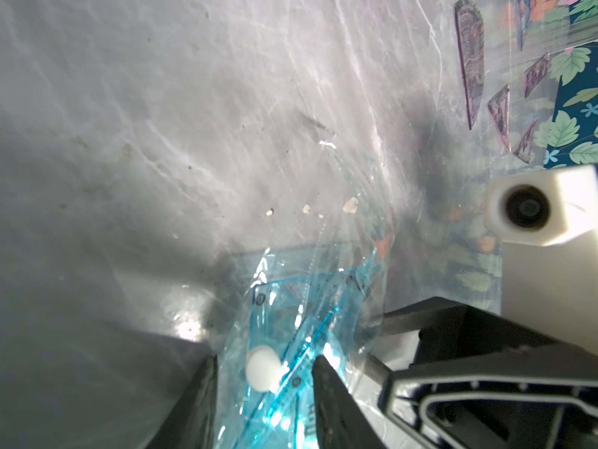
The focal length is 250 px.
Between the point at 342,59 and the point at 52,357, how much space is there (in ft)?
0.508

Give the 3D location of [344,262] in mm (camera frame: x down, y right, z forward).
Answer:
(20, 24, 143)

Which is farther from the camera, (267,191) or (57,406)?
(267,191)

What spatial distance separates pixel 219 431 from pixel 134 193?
89 mm

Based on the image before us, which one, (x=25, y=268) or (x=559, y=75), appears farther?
(x=559, y=75)

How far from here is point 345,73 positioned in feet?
0.426

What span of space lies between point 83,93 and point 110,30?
0.018 meters

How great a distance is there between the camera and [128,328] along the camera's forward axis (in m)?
0.071

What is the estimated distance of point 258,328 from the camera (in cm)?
10.3

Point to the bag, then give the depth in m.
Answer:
[283, 330], 0.111 m

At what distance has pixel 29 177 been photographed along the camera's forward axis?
5.3cm

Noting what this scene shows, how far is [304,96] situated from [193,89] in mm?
51

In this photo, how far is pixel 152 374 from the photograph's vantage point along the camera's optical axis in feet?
0.252

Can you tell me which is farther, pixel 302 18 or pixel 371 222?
pixel 371 222

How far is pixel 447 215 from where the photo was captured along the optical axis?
24.3 cm

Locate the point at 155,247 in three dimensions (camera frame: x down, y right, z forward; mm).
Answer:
(7, -46, 75)

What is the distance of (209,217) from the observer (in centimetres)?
8.6

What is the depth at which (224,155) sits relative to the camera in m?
0.088
